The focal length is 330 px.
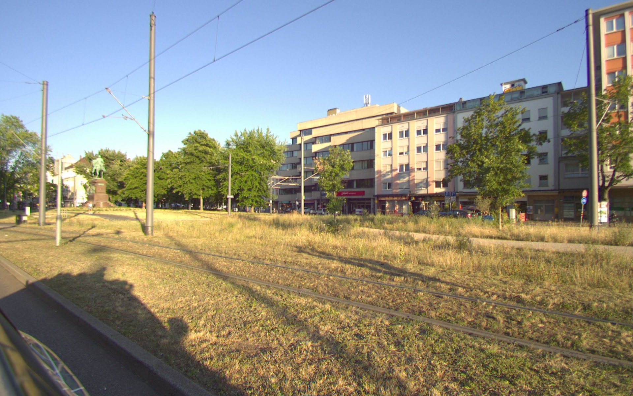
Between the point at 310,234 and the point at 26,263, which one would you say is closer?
the point at 26,263

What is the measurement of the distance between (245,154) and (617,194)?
52.3 meters

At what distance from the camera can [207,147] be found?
6713cm

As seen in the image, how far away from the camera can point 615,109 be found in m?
32.5

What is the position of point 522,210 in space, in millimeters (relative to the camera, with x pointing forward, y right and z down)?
(45293, 29053, 1862)

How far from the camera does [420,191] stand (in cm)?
5545

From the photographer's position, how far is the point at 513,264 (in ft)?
28.5

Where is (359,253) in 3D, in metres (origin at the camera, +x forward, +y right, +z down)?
(10.63, 1.55, 1.79)

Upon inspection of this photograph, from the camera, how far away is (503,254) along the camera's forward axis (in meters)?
9.86

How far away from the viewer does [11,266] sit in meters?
7.66

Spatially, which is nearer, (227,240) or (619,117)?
(227,240)

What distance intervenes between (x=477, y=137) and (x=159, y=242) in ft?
119

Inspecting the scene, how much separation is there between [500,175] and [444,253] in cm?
854

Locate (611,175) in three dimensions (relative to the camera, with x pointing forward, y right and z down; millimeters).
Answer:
(31564, 28795, -2000)

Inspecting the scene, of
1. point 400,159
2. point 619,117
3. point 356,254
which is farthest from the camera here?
point 400,159

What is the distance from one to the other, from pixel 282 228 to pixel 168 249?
10.3 m

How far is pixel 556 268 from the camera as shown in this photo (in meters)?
7.74

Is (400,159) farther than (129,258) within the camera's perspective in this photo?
Yes

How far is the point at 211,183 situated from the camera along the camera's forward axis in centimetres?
6645

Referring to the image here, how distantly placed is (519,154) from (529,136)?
2445 cm

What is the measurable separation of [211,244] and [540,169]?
47.0 meters

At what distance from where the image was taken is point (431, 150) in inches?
2137

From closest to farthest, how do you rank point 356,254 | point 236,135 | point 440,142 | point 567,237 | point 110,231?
1. point 356,254
2. point 567,237
3. point 110,231
4. point 440,142
5. point 236,135
